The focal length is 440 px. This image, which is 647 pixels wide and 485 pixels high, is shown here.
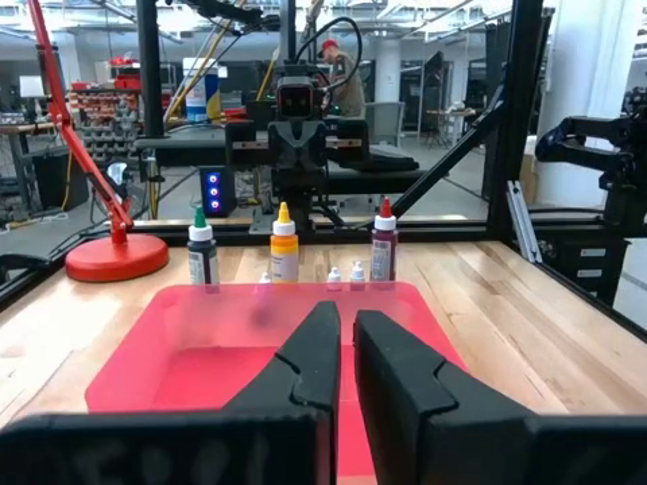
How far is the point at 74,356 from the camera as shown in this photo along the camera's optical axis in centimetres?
47.1

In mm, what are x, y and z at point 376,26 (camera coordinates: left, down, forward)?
(-502, -2055, 4162)

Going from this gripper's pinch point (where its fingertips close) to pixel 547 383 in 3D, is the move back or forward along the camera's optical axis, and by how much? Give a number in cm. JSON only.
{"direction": "forward", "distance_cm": 30.9}

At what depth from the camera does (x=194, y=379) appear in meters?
0.41

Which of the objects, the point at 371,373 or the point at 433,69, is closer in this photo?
the point at 371,373

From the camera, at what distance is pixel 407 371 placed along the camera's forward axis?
73 millimetres

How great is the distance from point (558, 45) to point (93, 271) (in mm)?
4035

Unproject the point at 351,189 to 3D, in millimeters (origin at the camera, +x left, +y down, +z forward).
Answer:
(-84, -165, 1360)

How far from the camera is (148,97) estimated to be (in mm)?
916

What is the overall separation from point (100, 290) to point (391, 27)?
4233 mm

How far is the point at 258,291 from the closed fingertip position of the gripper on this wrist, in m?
0.34

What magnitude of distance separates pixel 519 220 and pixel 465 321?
0.32m

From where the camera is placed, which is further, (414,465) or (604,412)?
(604,412)

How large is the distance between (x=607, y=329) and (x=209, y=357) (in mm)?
454

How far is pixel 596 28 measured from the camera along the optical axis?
10.934 feet

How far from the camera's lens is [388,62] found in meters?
4.28

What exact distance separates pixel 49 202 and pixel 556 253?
412.3 centimetres

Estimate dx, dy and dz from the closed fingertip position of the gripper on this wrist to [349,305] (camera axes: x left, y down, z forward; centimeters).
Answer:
(-1.9, 4.4, 33.6)

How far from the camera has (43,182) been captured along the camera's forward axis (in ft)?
12.15

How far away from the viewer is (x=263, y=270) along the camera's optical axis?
0.72m

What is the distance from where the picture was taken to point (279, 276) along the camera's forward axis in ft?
1.79

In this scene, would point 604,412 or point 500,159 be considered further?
point 500,159

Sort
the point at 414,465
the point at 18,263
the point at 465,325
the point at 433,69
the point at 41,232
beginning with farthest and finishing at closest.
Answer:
the point at 433,69 > the point at 41,232 > the point at 18,263 > the point at 465,325 > the point at 414,465

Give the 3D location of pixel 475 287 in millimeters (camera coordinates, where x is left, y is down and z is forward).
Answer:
(-212, 63, 617)

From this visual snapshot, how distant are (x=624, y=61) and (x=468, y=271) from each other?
3537 mm

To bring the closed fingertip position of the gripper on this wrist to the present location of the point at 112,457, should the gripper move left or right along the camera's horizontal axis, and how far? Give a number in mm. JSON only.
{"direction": "left", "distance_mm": 24}

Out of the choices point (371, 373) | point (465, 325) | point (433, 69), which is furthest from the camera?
point (433, 69)
